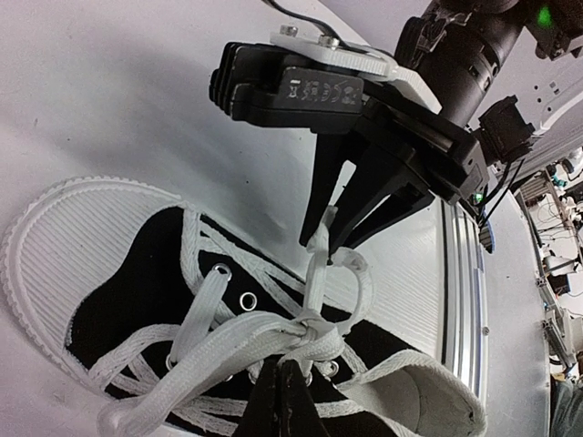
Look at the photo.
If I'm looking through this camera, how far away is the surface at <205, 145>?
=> About 0.195 metres from the camera.
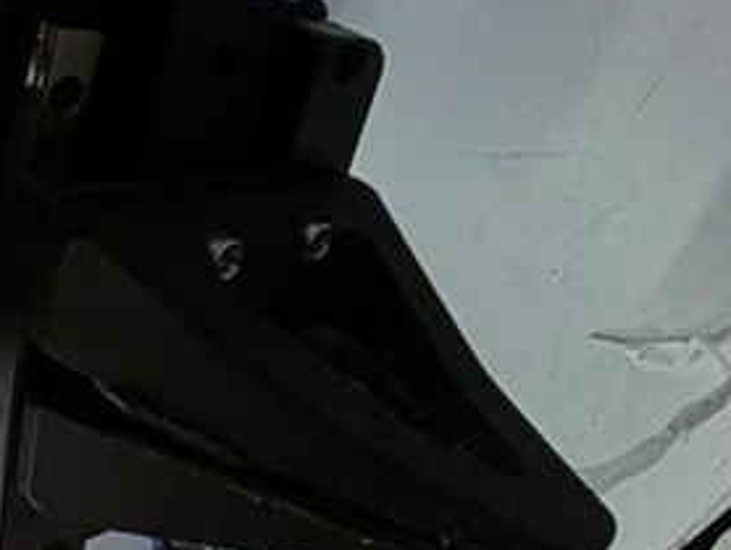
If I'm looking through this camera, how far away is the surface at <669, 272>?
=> About 0.270 metres from the camera.
